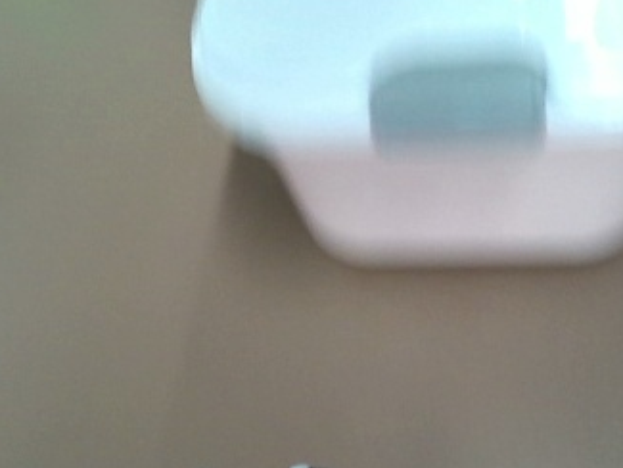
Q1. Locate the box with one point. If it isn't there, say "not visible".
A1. x=484, y=43

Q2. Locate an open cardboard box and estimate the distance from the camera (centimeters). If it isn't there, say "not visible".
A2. not visible

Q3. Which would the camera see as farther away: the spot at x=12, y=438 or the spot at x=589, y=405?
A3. The spot at x=12, y=438

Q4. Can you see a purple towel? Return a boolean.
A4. False

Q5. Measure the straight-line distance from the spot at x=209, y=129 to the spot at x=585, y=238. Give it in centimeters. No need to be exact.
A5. 25 centimetres

